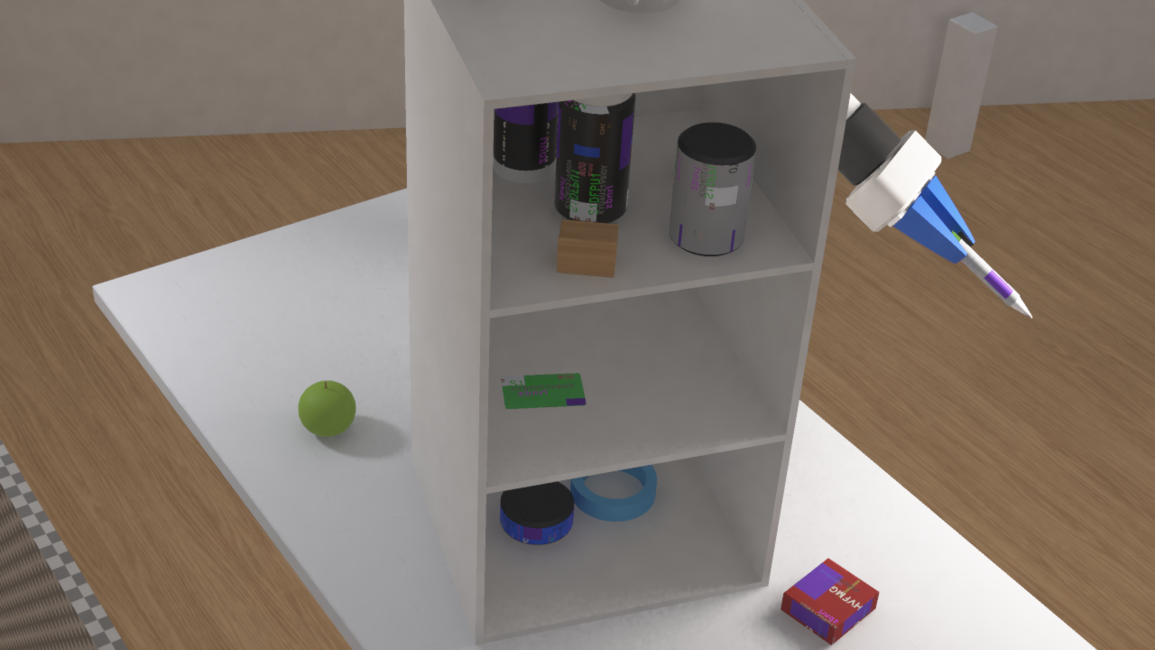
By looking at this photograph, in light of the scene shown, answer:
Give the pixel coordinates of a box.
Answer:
(829,600)

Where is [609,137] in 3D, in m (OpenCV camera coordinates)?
(0.030, -0.176, 1.558)

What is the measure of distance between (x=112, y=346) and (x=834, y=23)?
2.08 meters

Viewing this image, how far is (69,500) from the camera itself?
3240mm

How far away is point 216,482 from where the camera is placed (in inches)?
129.96

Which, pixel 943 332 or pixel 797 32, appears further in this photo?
pixel 943 332

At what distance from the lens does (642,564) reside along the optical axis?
186.6 centimetres

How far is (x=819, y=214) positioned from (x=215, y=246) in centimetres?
263.2

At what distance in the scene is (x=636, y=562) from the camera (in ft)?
6.13

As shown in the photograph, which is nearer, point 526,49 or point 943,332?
point 526,49

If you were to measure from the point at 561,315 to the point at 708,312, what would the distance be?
0.17 metres

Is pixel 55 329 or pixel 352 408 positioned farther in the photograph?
pixel 55 329

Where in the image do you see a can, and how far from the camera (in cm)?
(537, 513), 187.4 cm

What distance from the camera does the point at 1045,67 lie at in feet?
15.22

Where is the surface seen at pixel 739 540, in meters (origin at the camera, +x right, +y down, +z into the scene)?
(0.187, 0.248, 1.904)

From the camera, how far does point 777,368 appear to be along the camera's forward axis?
67.67 inches

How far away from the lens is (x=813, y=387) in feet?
11.92

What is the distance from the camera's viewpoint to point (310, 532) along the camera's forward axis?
189.5 centimetres

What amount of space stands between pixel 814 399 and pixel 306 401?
1815 millimetres
